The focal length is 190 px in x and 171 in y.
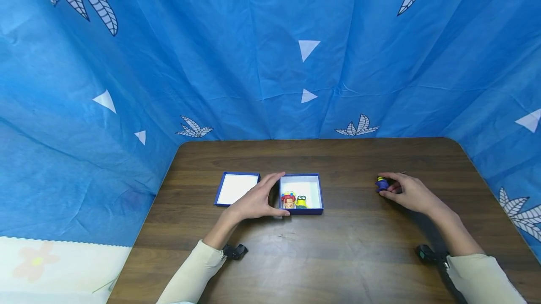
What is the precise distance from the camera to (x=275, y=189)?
613 millimetres

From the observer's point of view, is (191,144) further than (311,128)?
Yes

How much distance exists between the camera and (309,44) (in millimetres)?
443

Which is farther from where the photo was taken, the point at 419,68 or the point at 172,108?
the point at 172,108

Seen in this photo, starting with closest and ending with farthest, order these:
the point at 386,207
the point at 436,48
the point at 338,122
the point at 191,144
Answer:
the point at 436,48
the point at 386,207
the point at 338,122
the point at 191,144

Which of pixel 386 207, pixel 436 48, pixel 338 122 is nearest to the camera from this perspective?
pixel 436 48

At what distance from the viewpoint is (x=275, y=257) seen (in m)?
0.497

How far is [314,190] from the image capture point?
595 mm

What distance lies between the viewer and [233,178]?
0.633 meters

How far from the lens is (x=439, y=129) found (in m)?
0.645

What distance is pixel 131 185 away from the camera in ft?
1.843

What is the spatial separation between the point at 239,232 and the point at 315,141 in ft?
1.411

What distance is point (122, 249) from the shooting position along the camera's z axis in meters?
0.524

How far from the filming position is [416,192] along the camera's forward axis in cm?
45.9

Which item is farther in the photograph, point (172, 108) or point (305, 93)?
point (172, 108)

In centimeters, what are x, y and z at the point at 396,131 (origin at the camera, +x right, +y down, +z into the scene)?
(42.4, -7.8, 65.7)

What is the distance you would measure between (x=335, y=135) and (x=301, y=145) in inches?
4.96

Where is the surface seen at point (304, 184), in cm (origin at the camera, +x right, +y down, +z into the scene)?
(10.4, 11.4, 60.7)

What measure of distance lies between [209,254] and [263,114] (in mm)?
449

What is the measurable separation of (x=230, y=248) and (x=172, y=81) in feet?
1.697

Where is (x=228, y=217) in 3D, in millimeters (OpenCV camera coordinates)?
(-103, 175, 469)

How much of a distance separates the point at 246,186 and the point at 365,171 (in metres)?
0.381

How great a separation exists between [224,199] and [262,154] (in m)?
0.218
